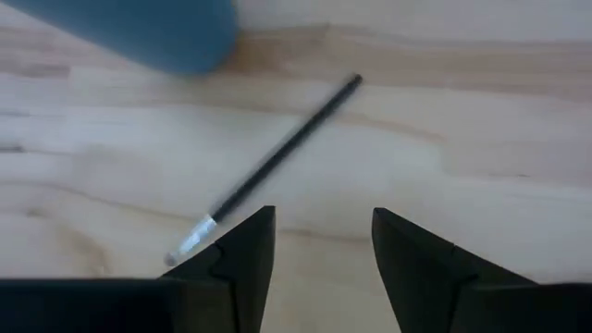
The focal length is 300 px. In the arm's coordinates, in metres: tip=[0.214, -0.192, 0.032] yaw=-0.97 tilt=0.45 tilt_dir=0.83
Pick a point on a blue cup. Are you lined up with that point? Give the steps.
Blue cup: pixel (173, 35)
Where the gripper would land: (326, 210)
Gap right in the picture ≈ -0.059 m
Gap up in the picture ≈ 0.071 m
Picture right, in the arm's axes = (cos(yaw), sin(yaw)) = (cos(-0.97), sin(-0.97)) = (0.565, -0.825)
Picture up, in the arm's axes = (-sin(yaw), cos(yaw)) = (0.825, 0.565)
Move = gap right × picture right + gap up × picture up = -0.059 × (0.565, -0.825) + 0.071 × (0.825, 0.565) = (0.025, 0.089) m
Target = tip + move = (0.214, -0.192) + (0.025, 0.089) = (0.239, -0.103) m
Length of the move = √(0.025² + 0.089²) = 0.092 m
Lined up (within 0.02 m)? 0.092 ≥ 0.02, so no
